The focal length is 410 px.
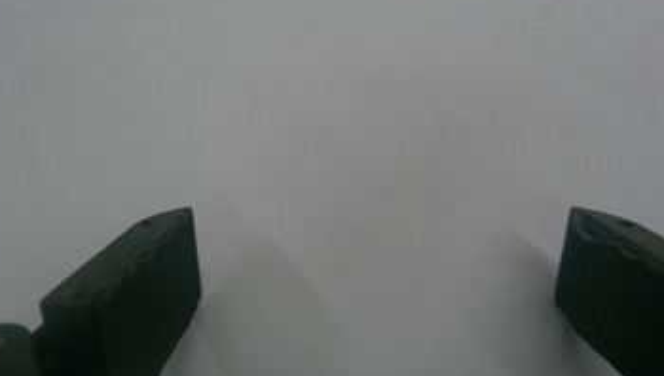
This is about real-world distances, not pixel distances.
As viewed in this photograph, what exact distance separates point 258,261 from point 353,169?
1.46 inches

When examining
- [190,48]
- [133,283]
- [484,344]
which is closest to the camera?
[133,283]

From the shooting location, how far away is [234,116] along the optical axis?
132 mm

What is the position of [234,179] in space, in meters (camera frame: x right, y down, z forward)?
(-0.028, -0.002, 0.120)

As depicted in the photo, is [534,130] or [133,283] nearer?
[133,283]

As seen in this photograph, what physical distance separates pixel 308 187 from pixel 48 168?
0.080 metres

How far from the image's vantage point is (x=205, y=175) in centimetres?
12.2

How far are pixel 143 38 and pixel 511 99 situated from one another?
131 millimetres

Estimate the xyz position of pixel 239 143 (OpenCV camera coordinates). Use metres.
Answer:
(-0.028, -0.014, 0.127)

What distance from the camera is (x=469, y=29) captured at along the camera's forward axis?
0.146 meters

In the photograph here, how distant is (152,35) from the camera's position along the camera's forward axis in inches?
6.08

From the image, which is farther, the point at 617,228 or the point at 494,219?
the point at 494,219

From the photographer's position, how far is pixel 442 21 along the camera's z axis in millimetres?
149

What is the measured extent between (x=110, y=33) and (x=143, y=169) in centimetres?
6.7

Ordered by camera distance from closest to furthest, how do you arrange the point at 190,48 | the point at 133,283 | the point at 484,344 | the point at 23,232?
the point at 133,283 → the point at 484,344 → the point at 23,232 → the point at 190,48

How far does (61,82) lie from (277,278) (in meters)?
0.107

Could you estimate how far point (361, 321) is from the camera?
9.8 cm

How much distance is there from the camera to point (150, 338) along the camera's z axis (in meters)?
0.068

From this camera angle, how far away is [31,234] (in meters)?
0.116

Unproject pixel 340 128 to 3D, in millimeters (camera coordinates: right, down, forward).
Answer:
(3, -18, 127)

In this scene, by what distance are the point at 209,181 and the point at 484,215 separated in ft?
0.255

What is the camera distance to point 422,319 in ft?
0.318

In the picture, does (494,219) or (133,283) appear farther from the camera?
(494,219)
